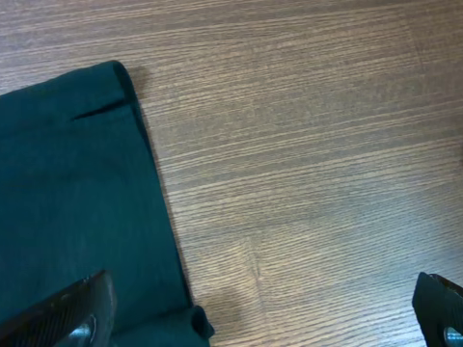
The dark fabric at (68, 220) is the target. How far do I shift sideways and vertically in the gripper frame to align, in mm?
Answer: left: 147 mm; down: 53 mm
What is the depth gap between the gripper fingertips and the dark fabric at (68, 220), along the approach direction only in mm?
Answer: about 116 mm
